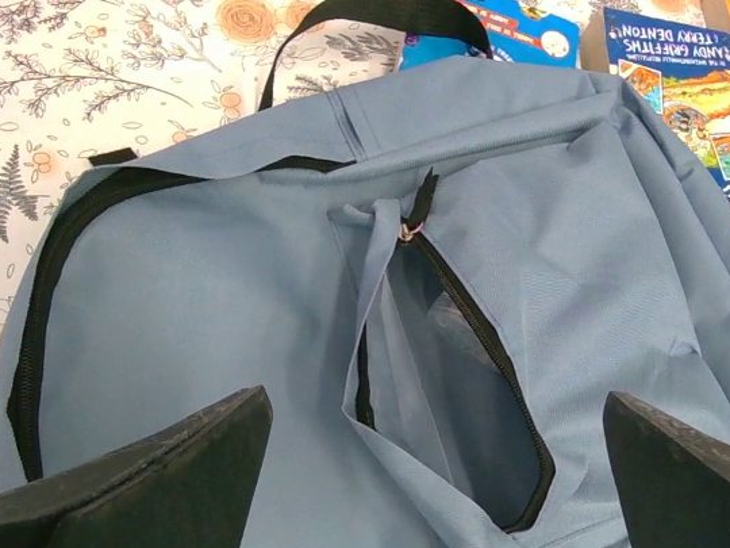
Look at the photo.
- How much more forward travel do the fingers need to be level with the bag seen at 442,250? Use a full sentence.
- The along-axis distance from the fingertips to the bag seen at 442,250 works out to 14.2cm.
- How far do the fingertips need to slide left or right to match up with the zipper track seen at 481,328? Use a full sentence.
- Lining my fingers up with the zipper track seen at 481,328 takes a sideways move of 2.2cm to the right.
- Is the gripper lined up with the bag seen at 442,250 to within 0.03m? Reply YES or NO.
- NO
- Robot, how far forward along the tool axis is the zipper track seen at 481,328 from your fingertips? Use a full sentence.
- Along the gripper's pointing direction, the zipper track seen at 481,328 lies ahead of the fingertips by 9.4cm.
